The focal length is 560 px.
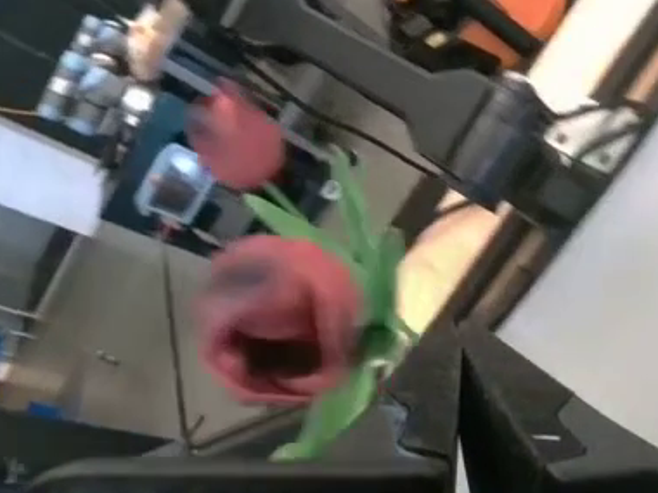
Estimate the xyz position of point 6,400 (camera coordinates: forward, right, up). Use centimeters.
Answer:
(412.9, -216.6, -104.7)

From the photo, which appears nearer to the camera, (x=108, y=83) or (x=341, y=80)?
(x=341, y=80)

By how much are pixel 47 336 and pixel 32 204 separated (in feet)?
3.962

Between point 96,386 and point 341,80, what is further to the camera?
point 96,386

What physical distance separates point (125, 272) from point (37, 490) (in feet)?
16.915

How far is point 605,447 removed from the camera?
5.7cm

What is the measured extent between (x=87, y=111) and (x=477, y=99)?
2.193 m

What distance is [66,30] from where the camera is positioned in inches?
151.66

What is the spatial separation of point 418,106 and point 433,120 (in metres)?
0.018

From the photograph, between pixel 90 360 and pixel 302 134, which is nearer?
pixel 302 134

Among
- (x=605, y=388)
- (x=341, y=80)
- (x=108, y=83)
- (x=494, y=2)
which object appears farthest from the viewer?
(x=108, y=83)

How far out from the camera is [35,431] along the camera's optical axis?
2.607 m

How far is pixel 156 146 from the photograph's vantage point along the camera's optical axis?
2352mm

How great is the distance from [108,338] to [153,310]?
739mm

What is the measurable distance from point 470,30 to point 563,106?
1.164m

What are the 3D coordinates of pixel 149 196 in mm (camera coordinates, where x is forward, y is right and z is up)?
(2412, -718, 206)

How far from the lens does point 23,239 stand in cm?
476.0

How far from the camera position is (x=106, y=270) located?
5246 mm

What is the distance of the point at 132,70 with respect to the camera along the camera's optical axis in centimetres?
239.6

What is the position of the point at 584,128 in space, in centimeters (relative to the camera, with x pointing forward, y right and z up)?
(44.6, 21.5, 9.9)

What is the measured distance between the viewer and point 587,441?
2.32 inches

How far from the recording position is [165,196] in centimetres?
242.4

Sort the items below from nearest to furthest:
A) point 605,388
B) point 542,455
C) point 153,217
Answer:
point 542,455, point 605,388, point 153,217
